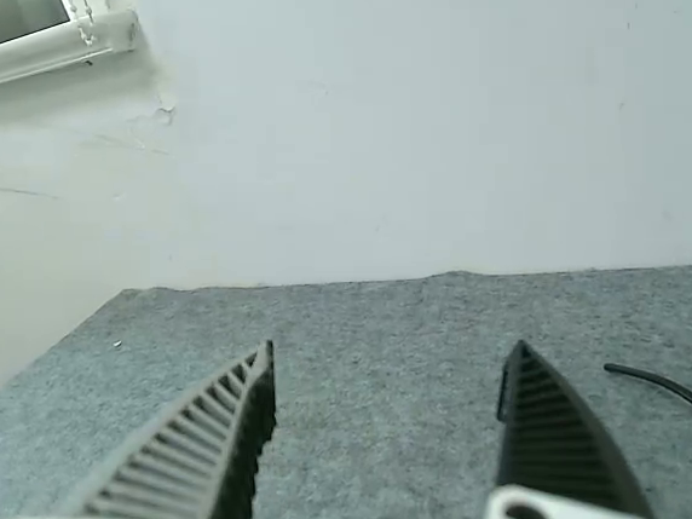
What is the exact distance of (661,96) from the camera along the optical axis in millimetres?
368

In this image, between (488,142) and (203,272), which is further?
(203,272)

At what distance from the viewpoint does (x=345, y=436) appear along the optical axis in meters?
0.326

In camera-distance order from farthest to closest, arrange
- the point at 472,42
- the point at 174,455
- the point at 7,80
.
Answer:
the point at 7,80
the point at 472,42
the point at 174,455

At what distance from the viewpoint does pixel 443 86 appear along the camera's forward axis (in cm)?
40.7

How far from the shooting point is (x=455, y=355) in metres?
0.380

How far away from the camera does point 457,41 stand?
0.392 meters

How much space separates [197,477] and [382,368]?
0.303 m

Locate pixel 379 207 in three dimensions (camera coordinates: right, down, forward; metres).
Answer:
(0.028, -0.044, 0.466)

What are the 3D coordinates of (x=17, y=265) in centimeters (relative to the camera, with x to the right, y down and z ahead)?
(-39.5, 0.7, 64.8)

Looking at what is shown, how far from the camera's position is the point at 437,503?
0.272 m

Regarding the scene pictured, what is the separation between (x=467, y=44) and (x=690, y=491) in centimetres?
30.2

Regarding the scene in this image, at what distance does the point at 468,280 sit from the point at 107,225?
0.377 meters

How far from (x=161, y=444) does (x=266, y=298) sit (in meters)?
0.417

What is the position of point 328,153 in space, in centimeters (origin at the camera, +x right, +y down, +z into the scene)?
(-1.5, -9.0, 45.9)

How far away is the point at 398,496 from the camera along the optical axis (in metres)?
0.280

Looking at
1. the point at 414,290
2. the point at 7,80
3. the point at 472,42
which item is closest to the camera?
the point at 472,42

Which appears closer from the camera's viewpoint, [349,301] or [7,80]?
[349,301]

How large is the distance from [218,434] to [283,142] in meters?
0.398

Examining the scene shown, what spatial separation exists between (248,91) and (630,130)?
0.963ft

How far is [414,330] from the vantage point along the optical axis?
1.360 ft

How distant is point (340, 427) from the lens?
0.333 metres

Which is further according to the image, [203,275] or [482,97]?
[203,275]
